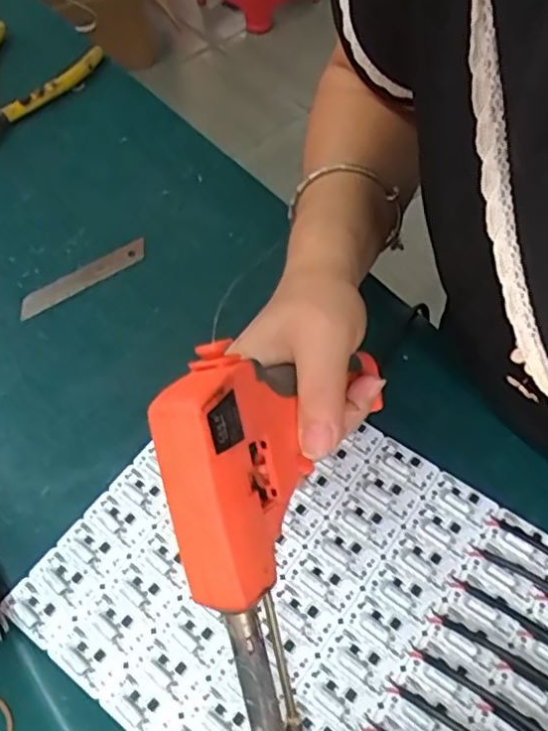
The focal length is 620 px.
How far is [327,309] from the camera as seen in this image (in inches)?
10.71

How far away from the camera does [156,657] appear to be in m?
0.292

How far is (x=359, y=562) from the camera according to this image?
319 mm

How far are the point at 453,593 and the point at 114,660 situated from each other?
0.169 metres

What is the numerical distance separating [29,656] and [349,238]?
260 mm

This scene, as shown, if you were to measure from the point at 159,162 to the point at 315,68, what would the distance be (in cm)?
150.8

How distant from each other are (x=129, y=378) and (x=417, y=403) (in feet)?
0.569

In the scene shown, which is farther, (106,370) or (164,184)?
(164,184)

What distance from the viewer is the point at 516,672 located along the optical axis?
289 mm

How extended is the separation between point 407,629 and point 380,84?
0.288 meters

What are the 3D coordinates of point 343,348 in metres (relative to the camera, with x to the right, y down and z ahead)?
(0.029, -0.007, 0.267)

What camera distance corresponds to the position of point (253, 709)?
0.775 feet

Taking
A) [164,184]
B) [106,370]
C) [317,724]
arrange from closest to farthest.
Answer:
[317,724] → [106,370] → [164,184]

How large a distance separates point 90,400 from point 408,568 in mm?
203

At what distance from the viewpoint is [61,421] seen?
0.359m

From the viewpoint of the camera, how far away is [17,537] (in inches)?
12.59

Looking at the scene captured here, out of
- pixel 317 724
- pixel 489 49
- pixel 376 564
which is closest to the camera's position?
pixel 489 49

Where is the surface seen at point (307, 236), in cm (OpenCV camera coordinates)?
(1.7, -6.6, 32.5)

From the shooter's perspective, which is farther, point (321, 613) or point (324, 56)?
point (324, 56)

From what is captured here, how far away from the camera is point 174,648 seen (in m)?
0.294

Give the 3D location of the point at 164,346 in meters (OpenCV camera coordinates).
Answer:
(-0.070, -0.012, 0.395)

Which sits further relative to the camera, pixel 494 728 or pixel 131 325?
pixel 131 325

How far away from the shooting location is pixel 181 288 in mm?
418
